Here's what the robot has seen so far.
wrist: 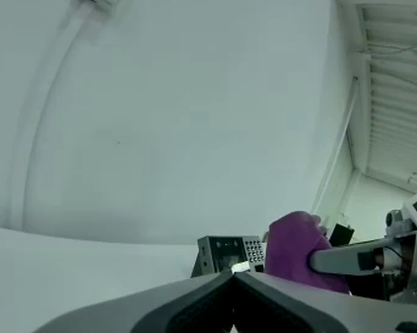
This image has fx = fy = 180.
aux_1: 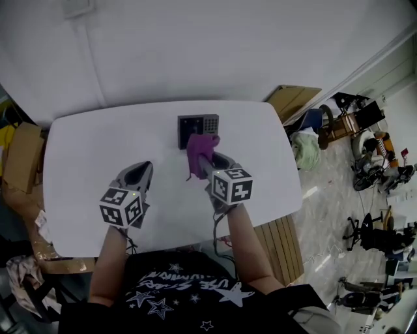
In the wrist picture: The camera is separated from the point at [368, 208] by 153.8 in.
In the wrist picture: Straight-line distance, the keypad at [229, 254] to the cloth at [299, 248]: 5.7 in.
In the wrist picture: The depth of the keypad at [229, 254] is 12.2 in.
